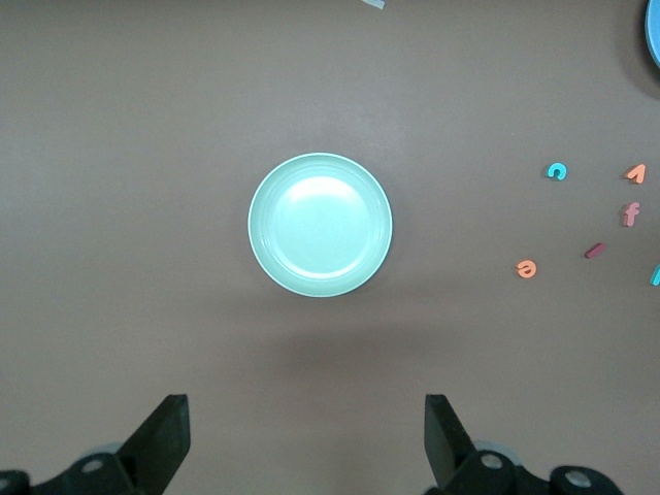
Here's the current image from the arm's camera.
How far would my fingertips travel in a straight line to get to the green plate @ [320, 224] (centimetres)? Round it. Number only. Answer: 41
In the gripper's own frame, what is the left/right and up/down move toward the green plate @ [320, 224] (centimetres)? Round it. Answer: 1 to the left, then 7 up
